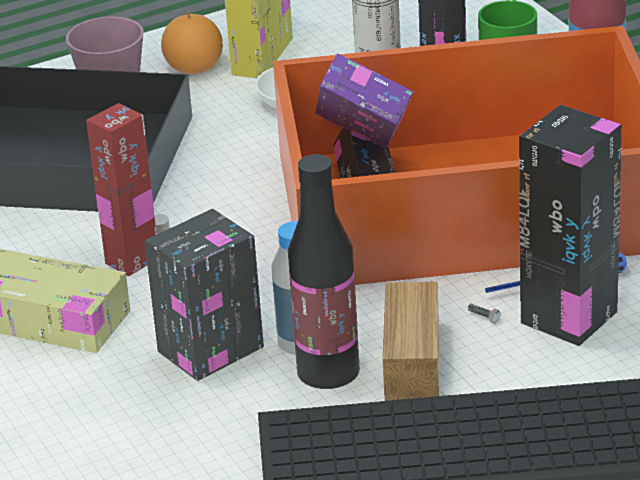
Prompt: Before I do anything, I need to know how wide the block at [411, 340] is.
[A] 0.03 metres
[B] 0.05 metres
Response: [B] 0.05 metres

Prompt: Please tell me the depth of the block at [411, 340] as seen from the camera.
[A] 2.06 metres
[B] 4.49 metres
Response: [A] 2.06 metres

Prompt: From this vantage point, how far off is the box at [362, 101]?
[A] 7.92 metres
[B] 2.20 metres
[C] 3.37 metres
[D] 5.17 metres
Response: [B] 2.20 metres

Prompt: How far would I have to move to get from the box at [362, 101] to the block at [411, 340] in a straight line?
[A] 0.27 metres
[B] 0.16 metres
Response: [A] 0.27 metres

